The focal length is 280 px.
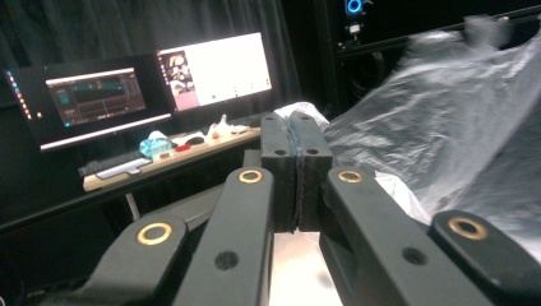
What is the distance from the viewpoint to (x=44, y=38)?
146.9cm

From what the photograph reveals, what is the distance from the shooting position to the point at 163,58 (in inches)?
57.07

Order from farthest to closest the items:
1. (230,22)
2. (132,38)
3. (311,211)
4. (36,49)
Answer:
(230,22) > (132,38) > (36,49) > (311,211)

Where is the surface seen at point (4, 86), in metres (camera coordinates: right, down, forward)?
(-1.317, -0.334, 1.362)

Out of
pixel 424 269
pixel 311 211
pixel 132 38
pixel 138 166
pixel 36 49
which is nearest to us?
pixel 424 269

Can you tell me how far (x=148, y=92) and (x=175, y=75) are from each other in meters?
0.166

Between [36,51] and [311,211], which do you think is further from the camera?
[36,51]

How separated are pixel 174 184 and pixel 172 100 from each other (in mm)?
475

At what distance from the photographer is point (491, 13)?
89.4 cm

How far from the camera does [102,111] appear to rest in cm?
131.9

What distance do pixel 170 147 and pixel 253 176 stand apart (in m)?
1.252

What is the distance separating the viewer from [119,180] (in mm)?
1015

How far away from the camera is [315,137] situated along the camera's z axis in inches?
4.01

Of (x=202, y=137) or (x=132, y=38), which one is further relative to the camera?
(x=132, y=38)

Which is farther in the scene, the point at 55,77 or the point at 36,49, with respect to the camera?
the point at 36,49

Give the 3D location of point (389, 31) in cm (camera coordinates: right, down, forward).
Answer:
(51.8, -53.4, 120.1)

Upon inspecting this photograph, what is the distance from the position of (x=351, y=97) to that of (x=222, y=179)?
0.906m

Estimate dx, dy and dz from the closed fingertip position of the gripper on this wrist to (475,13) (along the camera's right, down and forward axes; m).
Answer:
(0.686, -0.470, 0.822)

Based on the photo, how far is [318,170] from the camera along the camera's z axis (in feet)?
0.291

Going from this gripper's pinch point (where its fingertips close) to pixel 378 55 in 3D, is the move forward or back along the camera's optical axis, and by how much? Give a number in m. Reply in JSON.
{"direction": "forward", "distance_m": 1.120}

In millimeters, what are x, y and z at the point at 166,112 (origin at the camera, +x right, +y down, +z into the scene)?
(-560, -219, 1484)

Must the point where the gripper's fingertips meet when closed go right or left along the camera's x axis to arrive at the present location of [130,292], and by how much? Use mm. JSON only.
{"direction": "left", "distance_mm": 29}

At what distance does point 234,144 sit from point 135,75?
2.156 ft

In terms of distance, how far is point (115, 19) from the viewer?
163.4 cm

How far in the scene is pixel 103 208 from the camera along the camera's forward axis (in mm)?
1400

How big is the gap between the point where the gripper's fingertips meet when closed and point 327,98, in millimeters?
1375

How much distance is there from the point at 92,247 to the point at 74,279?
0.184 metres
